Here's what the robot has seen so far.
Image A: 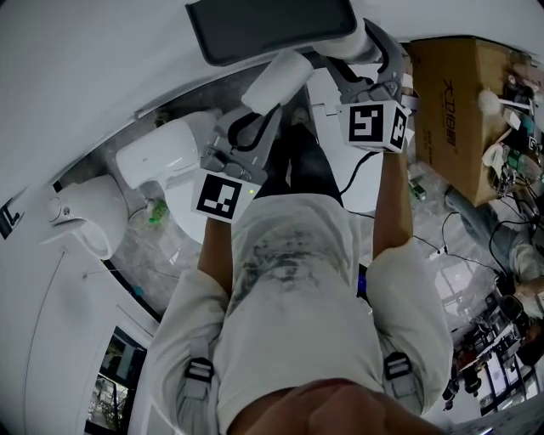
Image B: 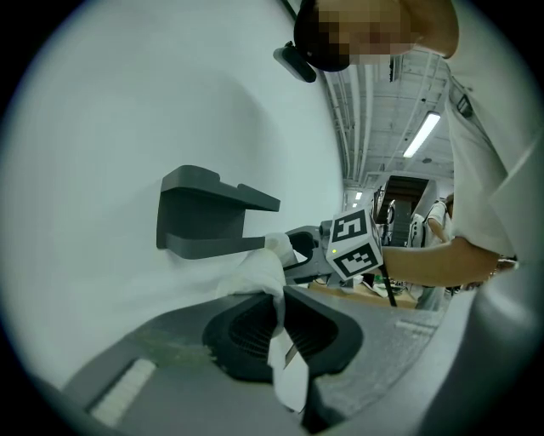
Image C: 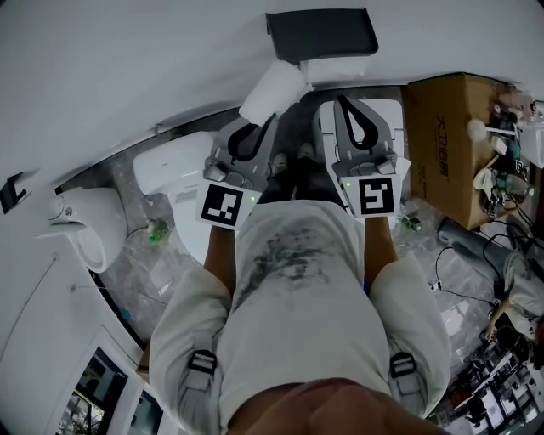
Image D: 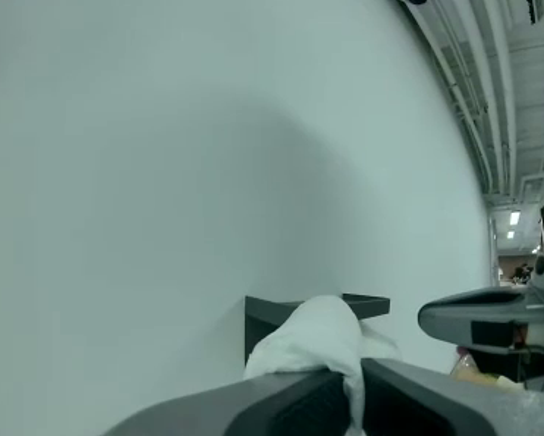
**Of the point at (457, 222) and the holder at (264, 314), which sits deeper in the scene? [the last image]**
point at (457, 222)

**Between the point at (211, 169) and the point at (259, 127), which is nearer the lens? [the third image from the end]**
point at (211, 169)

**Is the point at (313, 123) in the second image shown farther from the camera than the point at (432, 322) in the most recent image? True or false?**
true

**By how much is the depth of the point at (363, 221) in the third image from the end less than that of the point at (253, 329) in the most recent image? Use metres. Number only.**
0.093

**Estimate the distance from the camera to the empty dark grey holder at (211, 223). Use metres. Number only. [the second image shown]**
0.214

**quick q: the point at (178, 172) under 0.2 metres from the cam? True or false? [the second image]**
true

